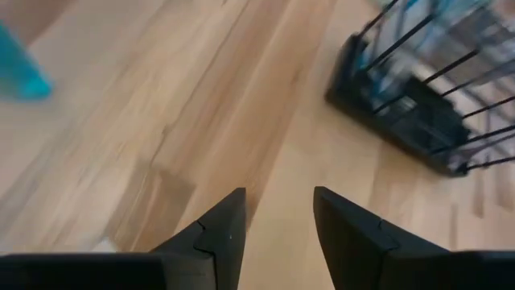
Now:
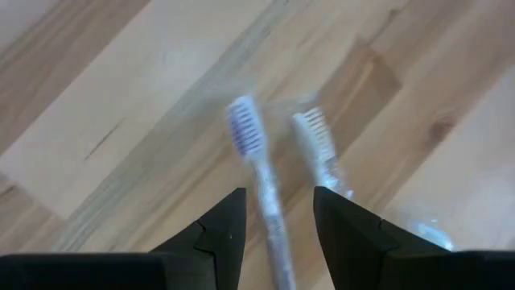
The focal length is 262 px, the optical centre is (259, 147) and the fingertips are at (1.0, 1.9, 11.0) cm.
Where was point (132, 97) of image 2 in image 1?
out of view
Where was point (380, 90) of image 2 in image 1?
[175, 198]
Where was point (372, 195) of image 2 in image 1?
out of view
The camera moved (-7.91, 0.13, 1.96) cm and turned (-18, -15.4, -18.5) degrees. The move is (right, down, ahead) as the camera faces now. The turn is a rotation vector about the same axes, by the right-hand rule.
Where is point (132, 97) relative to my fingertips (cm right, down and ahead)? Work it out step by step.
Same point in image 1: out of view, so can't triangulate
Depth: about 13.8 cm
Right of the camera = (x - centre x) * depth / focal length = (132 - 259) * 13.8 / 262 = -6.7 cm
Down from the camera = (y - centre y) * depth / focal length = (97 - 147) * 13.8 / 262 = -2.6 cm
Offset = (right, down, depth) - fingertips = (-6.7, -2.6, 13.8) - (1.0, 1.9, 11.0) = (-7.7, -4.5, 2.8) cm
Between the fingers? no
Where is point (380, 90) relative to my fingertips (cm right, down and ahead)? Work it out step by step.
Same point in image 1: (175, 198)
Lens distortion: small
Corrected for the turn = (175, 198) rotated by (18, 15.4, 18.5) degrees = (249, 99)
Disparity in x = 249 - 380 = -131 px
Pixels from centre = 249 - 259 = -10 px
Depth = (focal length * move right - pixels from centre * move ahead) / disparity = (262 * (-7.91) - (-10) * 1.96) / (-131) = (-2072.42 - (-19.6)) / (-131) = -2052.82 / (-131) = 15.7 cm
Right of the camera = (x - centre x) * depth / focal length = (380 - 259) * 15.7 / 262 = 7.3 cm
Down from the camera = (y - centre y) * depth / focal length = (90 - 147) * 15.7 / 262 = -3.4 cm
Offset = (right, down, depth) - fingertips = (7.3, -3.4, 15.7) - (1.0, 1.9, 11.0) = (6.3, -5.3, 4.7) cm
Between the fingers? no
